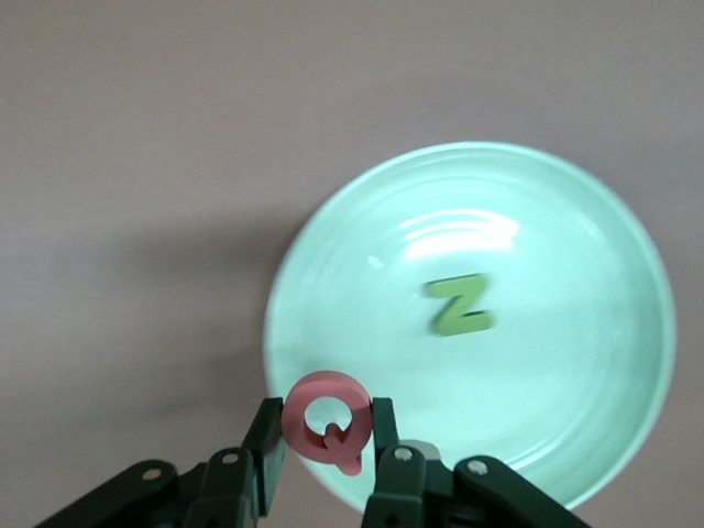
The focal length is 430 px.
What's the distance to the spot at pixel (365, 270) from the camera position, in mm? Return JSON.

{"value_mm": 221}

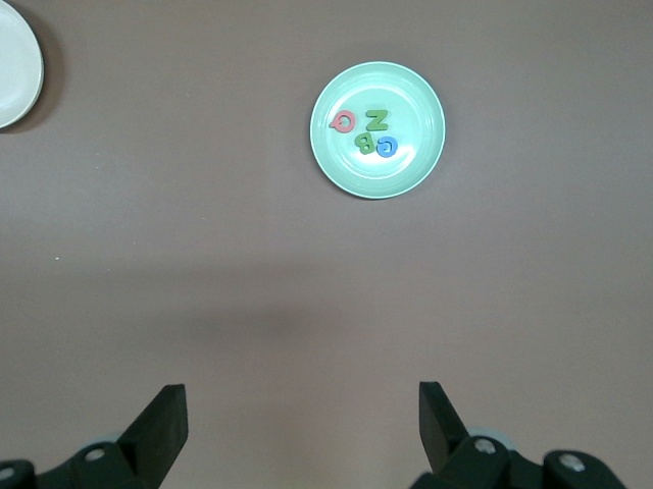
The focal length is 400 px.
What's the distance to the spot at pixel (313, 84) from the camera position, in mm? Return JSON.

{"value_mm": 599}

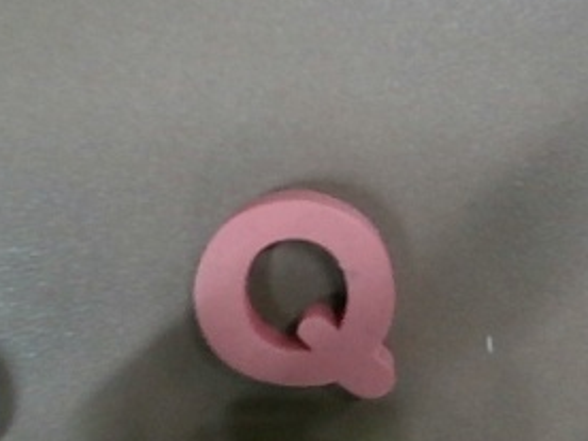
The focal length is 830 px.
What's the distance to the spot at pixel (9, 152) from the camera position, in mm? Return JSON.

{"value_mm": 143}

